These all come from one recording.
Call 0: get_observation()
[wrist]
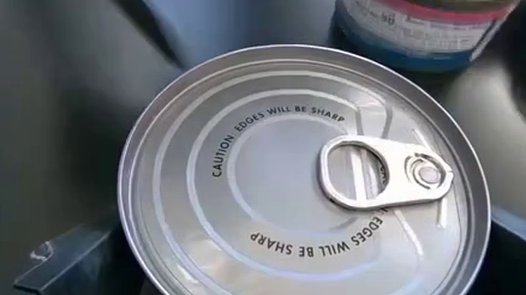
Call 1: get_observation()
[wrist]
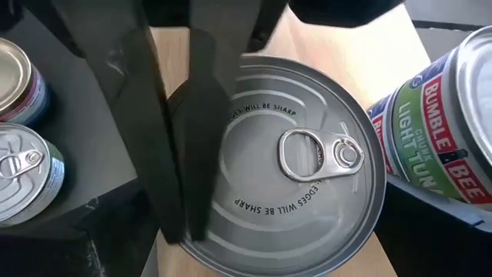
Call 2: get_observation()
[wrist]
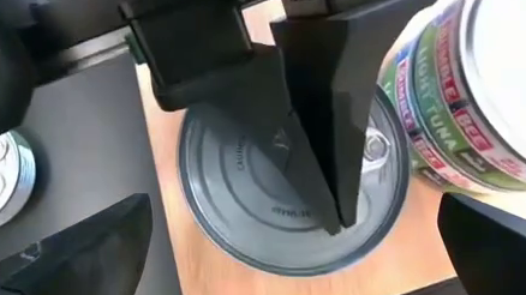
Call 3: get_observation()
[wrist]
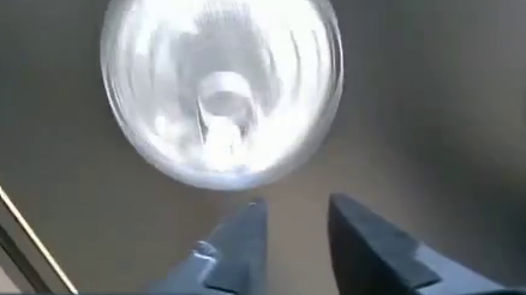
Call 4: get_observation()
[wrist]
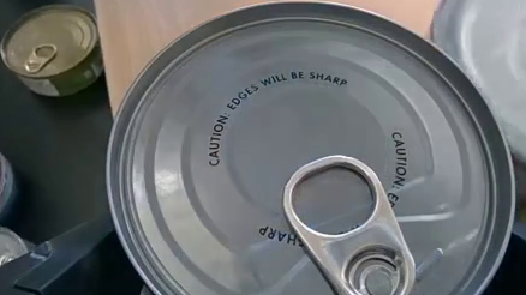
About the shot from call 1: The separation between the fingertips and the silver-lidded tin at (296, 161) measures 20 mm.
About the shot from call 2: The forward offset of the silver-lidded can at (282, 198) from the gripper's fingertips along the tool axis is 28 mm.
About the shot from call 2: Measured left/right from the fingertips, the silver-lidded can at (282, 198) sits 5 mm to the left.
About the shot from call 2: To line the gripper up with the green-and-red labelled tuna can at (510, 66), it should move 70 mm to the right and 36 mm up.
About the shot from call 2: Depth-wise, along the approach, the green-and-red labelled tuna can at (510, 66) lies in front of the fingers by 34 mm.
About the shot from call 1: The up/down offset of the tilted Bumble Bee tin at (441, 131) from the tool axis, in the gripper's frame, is 26 mm up.
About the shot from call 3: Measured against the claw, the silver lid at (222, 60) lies left.
